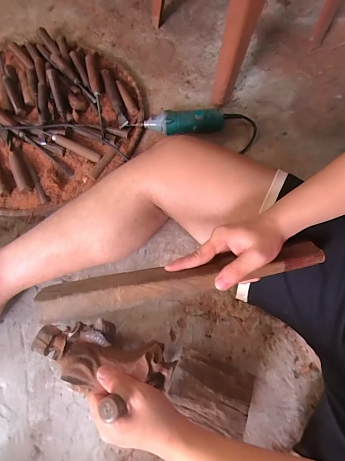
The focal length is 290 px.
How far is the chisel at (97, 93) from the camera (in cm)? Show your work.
Edge pixels: (88, 51), (104, 137)
Physical size ≈ 21.2 cm
Size in pixels = √((104 − 88)² + (137 − 51)²) = 87 px
Depth = focal length × physical size / size in pixels = 290 × 21.2 / 87 = 70.7 cm
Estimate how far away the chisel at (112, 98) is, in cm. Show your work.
Edge pixels: (103, 68), (125, 126)
Physical size ≈ 14.9 cm
Size in pixels = √((125 − 103)² + (126 − 68)²) = 62 px
Depth = focal length × physical size / size in pixels = 290 × 14.9 / 62 = 69.7 cm
